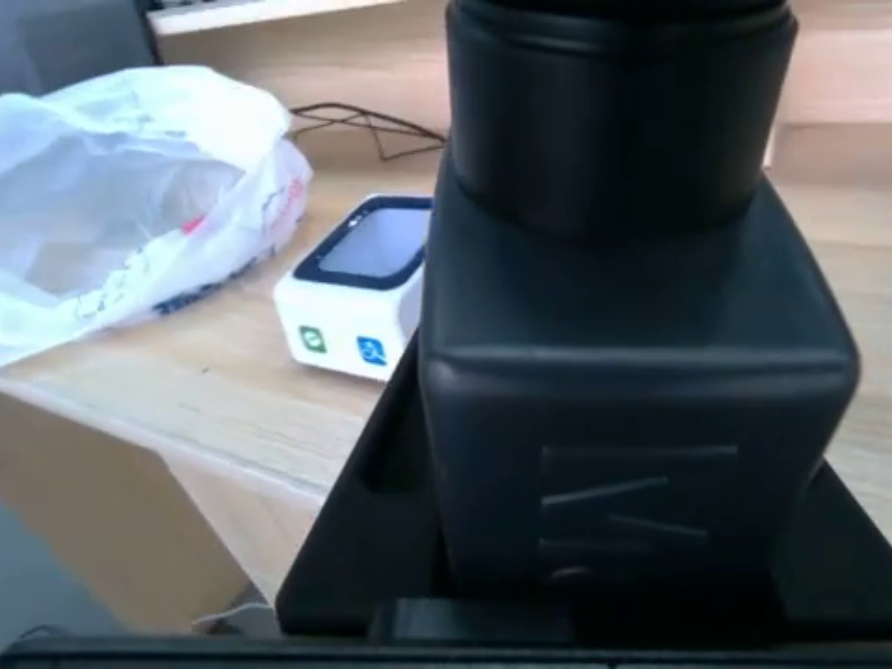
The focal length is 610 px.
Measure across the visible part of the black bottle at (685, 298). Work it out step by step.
True span ≈ 4.0 cm
Edge pixels: (424, 298), (833, 298)
Apparent span = 833 - 424 = 409 px
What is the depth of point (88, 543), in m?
1.104
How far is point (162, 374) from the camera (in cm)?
41.6
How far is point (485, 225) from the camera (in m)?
0.065
